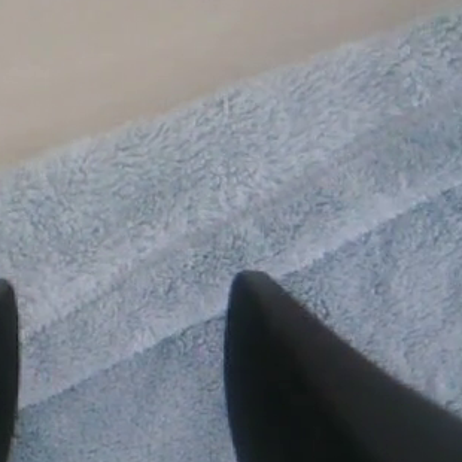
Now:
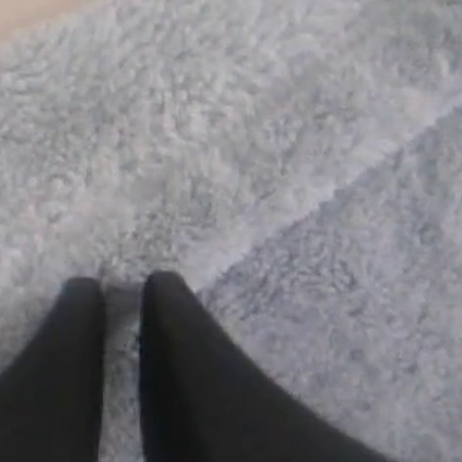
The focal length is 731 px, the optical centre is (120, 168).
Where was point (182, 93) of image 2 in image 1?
[233, 178]
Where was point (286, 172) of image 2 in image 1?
[294, 238]
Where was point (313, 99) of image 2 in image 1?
[317, 192]
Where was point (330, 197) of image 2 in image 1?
[320, 257]
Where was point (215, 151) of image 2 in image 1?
[250, 219]
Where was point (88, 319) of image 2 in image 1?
on the gripper
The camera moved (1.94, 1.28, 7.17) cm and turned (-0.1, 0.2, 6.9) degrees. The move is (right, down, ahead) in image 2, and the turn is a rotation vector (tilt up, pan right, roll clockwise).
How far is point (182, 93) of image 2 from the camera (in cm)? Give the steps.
Match in image 1: (233, 178)
Lens distortion: small
Corrected for the turn = (233, 178) rotated by (0.1, -0.2, -6.9) degrees = (231, 163)
Shift in y = 163 - 93 = 70 px
Pixels from centre = 163 - 168 = -5 px
Depth = (focal length * move down - pixels from centre * move ahead) / shift = (731 * 1.28 - (-5) * 7.17) / 70 = (935.68 - (-35.85)) / 70 = 971.53 / 70 = 13.9 cm
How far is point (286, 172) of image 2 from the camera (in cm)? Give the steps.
Match in image 1: (294, 238)
Lens distortion: small
Corrected for the turn = (294, 238) rotated by (0.1, -0.2, -6.9) degrees = (298, 215)
Shift in y = 215 - 172 = 43 px
Pixels from centre = 215 - 168 = 47 px
Depth = (focal length * move down - pixels from centre * move ahead) / shift = (731 * 1.28 - 47 * 7.17) / 43 = (935.68 - 336.99) / 43 = 598.69 / 43 = 13.9 cm
